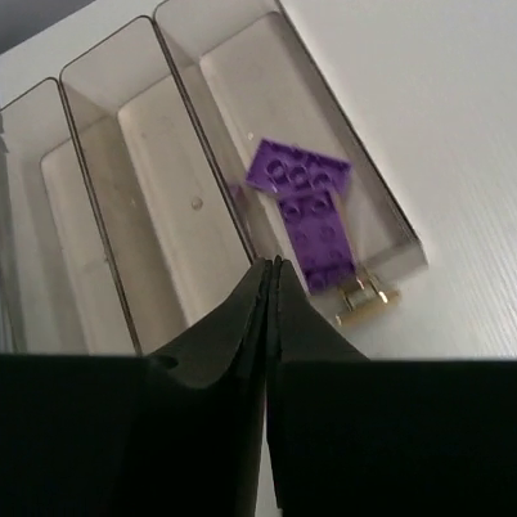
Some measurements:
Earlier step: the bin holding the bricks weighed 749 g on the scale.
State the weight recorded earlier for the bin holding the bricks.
749 g

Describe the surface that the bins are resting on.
The bins are on a smooth, white or pale grey tabletop.

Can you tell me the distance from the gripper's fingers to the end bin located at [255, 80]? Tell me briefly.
My estimate: 0.247 m.

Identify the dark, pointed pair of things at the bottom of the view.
The gripper's fingers

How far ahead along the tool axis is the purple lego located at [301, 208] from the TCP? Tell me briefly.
0.098 m from the fingertips.

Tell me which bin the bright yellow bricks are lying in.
The bricks are purple, not yellow; they're in the rightmost bin.

